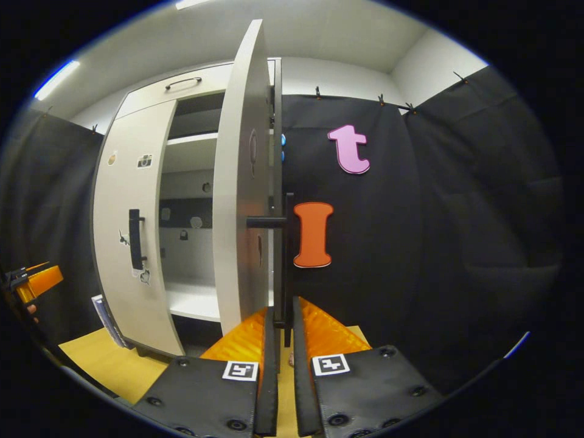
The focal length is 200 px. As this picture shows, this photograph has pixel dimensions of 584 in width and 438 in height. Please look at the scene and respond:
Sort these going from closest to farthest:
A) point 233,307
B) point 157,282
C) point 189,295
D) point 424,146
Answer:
point 233,307 < point 157,282 < point 189,295 < point 424,146

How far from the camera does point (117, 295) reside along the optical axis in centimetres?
21.9

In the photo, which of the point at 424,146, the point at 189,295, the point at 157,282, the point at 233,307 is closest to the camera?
the point at 233,307

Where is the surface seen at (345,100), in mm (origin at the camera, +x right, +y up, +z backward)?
(221, 527, -612)

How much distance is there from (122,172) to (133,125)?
11.3 cm

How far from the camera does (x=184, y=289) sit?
34.4 cm

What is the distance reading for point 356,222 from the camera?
57.5 cm

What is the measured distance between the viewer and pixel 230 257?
0.109 meters

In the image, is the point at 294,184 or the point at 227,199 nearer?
the point at 227,199

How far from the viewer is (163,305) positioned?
22.8 cm

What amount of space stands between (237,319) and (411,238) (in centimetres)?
61.7

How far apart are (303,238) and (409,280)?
40.3 cm

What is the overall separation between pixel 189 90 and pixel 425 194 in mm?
717

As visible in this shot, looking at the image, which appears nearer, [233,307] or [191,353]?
[233,307]

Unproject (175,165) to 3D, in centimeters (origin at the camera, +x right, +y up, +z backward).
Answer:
(-25.6, 13.9, -36.1)

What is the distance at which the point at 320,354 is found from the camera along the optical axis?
0.228 feet

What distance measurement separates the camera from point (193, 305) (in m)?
0.276

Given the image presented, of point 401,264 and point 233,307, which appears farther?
point 401,264

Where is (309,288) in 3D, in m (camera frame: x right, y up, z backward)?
(0.060, -0.245, -0.573)

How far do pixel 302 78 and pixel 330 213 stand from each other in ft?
2.425

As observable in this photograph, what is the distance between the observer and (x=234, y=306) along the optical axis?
4.23 inches

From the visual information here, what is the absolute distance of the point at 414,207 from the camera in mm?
553

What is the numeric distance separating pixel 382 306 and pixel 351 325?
5.13 inches
